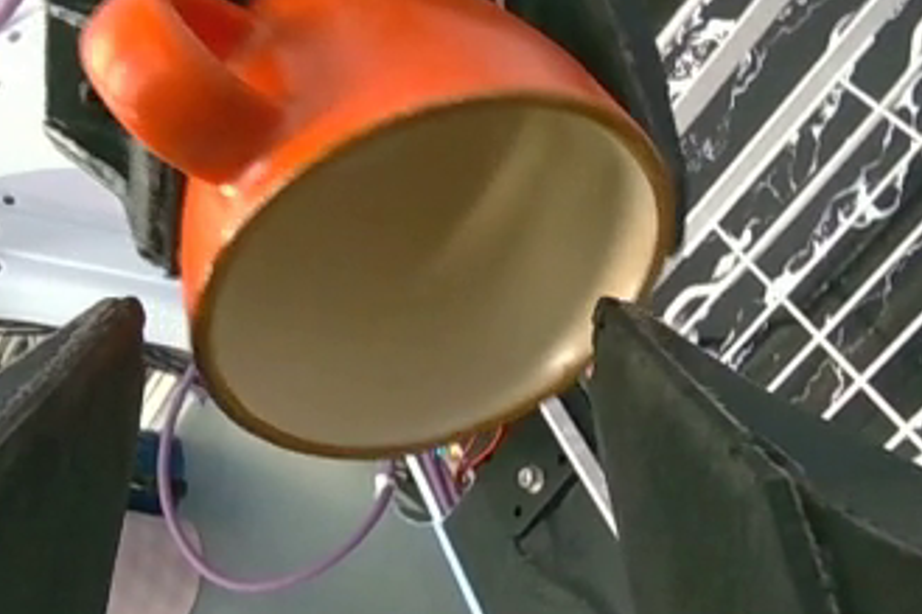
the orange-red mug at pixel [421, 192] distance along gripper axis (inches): 0.6
